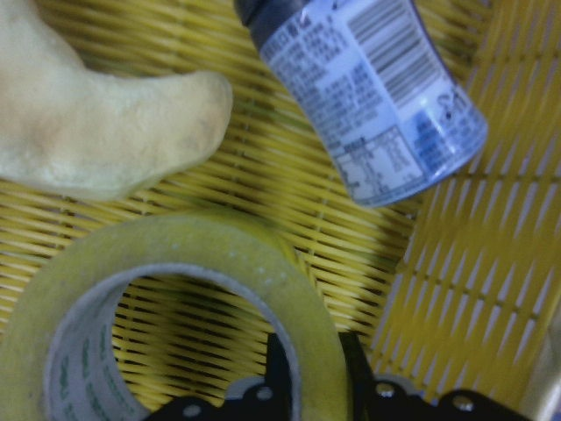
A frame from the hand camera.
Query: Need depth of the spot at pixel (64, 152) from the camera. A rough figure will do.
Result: About 5in
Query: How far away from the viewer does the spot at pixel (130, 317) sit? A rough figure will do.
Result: About 7in
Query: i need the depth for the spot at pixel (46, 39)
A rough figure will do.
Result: About 5in
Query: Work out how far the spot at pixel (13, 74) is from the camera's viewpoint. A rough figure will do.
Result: About 5in
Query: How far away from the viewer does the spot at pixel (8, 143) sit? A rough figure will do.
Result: About 5in
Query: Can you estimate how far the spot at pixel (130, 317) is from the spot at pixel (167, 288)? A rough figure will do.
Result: About 1in
